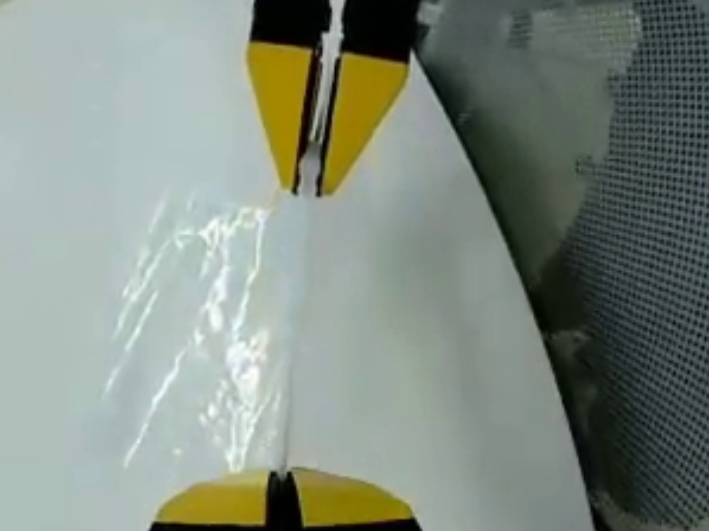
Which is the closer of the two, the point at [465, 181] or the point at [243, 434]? The point at [243, 434].
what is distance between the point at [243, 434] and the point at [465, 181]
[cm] 18.7 centimeters.
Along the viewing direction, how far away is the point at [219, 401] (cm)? 24.9 centimeters.
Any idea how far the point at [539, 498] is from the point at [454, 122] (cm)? 24.2 centimeters.
